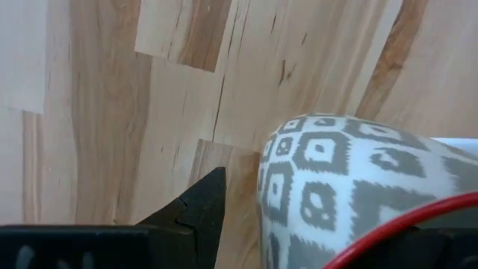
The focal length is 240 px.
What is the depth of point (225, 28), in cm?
12.9
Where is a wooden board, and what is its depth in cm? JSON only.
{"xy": [181, 26], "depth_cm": 12.7}
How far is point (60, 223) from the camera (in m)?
0.16
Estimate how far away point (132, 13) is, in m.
0.12
